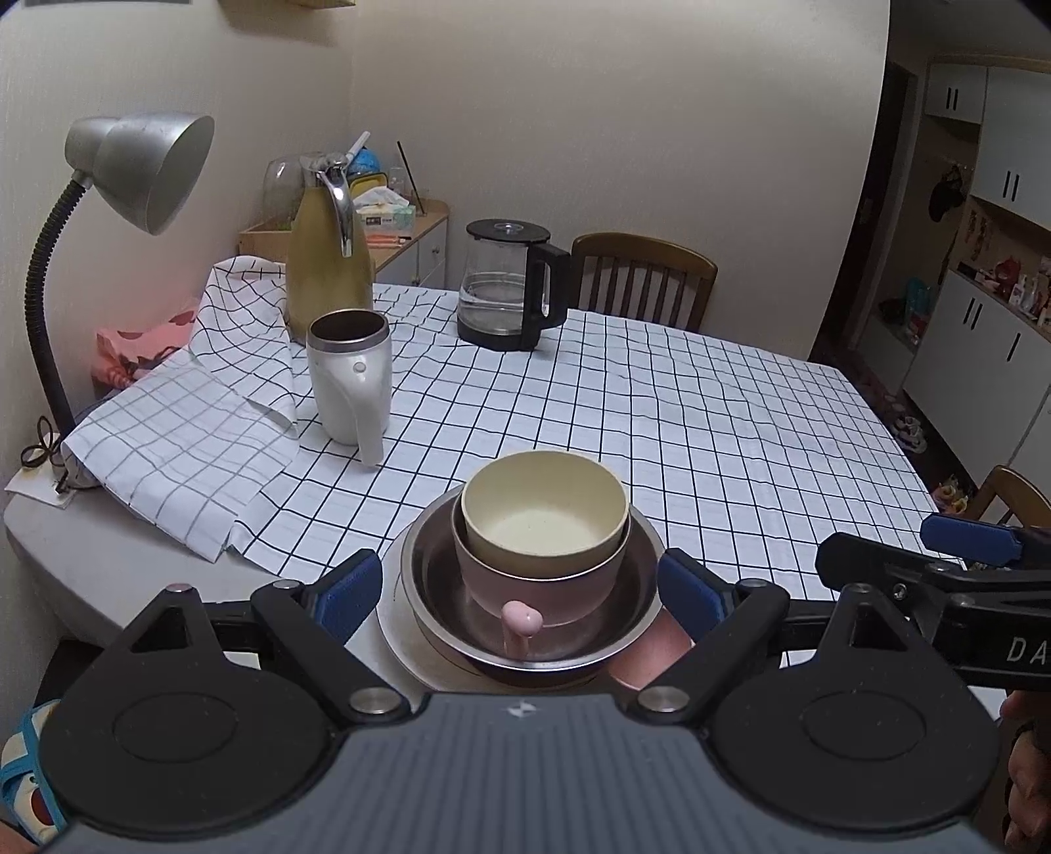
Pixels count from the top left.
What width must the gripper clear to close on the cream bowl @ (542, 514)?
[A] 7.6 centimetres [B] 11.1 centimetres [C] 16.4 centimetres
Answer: [B]
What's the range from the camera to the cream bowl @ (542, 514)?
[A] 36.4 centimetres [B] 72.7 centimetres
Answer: [A]
